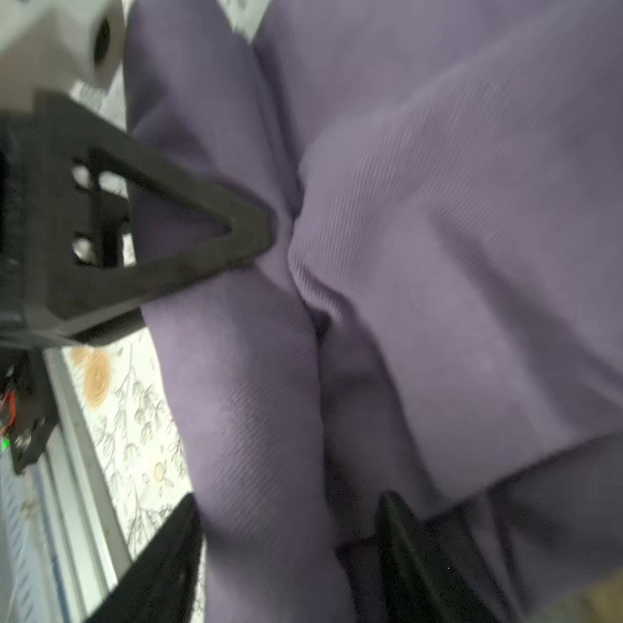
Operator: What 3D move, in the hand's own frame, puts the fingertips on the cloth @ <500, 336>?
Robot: Right: 5.3 cm, up: 4.3 cm and forward: 1.5 cm
